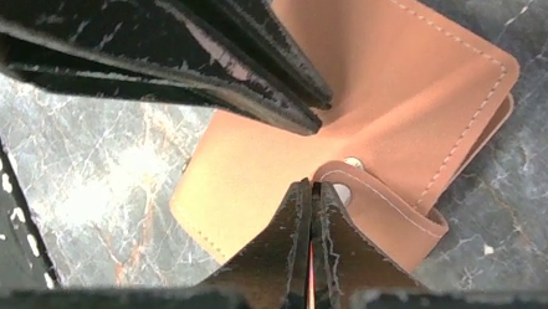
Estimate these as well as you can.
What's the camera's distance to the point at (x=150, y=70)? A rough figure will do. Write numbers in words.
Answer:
eleven centimetres
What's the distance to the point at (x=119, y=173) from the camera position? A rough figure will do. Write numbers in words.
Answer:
twenty-three centimetres
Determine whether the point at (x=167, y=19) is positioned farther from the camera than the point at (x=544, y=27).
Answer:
no
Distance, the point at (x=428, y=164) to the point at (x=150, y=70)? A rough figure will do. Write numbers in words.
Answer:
eight centimetres
